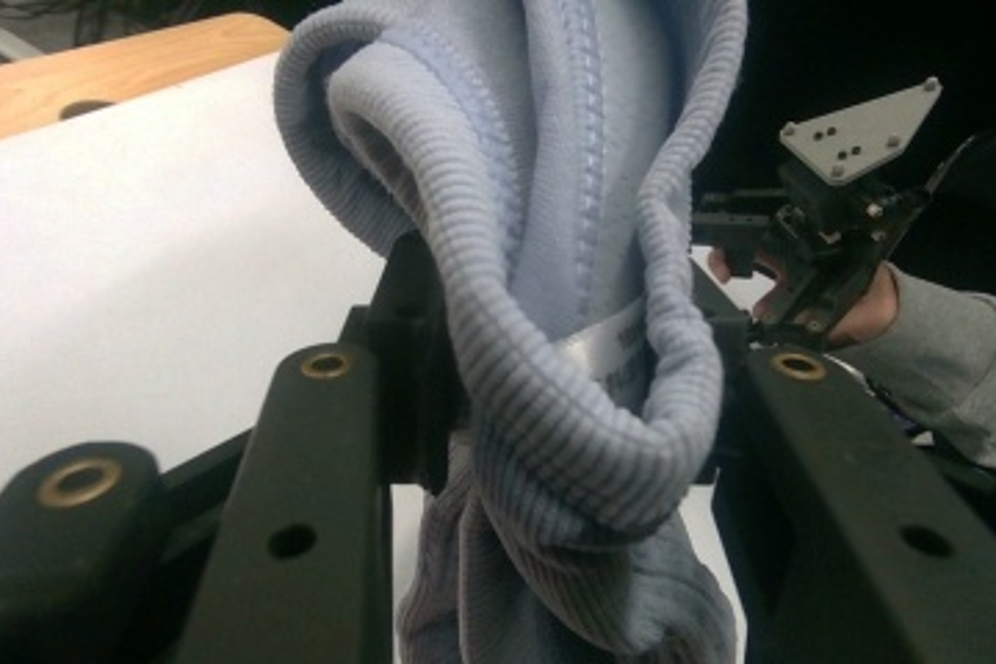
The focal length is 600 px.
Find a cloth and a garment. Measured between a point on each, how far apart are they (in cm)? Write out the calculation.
Cloth: pixel (576, 136), depth: about 8.6 cm
Garment: pixel (972, 363), depth: about 35.0 cm
Offset in the image plane: about 27.5 cm
Depth offset = 35.0 - 8.6 = 26.4 cm
Total distance = sqrt(offset in the image plane^2 + depth offset^2) = sqrt(27.5^2 + 26.4^2) = 38.1 cm
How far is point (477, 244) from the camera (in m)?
0.073
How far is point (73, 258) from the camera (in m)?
0.317
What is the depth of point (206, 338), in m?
0.311
